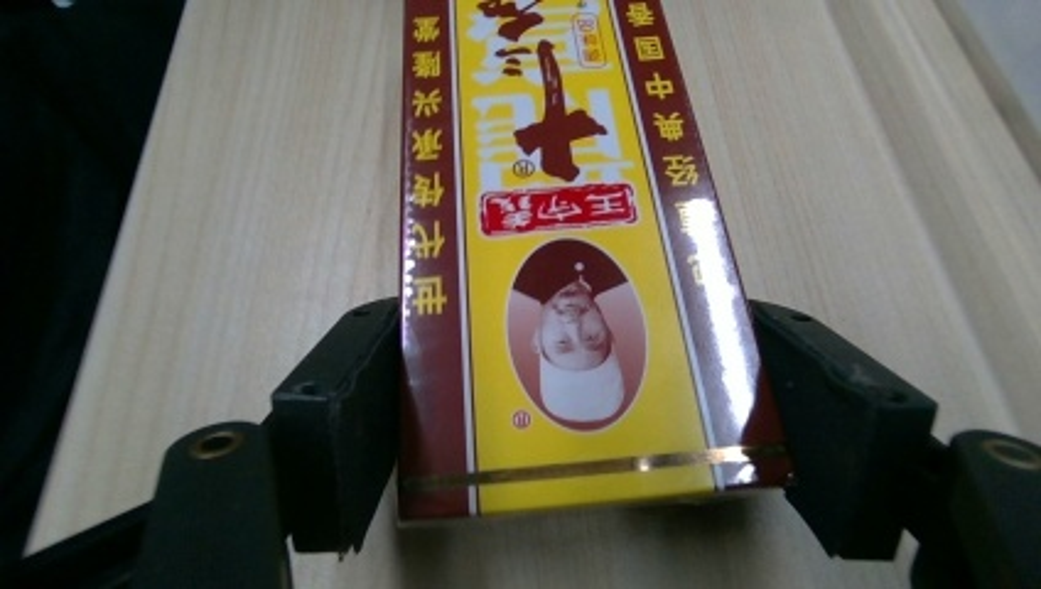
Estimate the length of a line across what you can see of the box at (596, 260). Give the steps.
Physical size: about 5.1 cm
Endpoints: (403, 260), (732, 260)
Apparent size = 732 - 403 = 329 px
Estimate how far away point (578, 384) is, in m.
0.076
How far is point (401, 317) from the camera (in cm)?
8.0
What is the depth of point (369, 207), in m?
0.121
